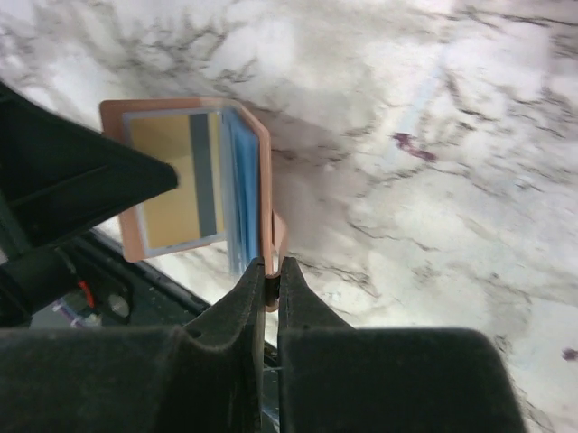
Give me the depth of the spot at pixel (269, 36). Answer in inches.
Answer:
~7.8 in
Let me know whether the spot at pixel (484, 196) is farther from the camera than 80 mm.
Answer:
yes
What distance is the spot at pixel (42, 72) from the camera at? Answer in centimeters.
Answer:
~30.1 cm
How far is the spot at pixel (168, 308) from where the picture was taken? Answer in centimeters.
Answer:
~36.6 cm
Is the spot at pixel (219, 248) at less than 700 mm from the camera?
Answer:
yes
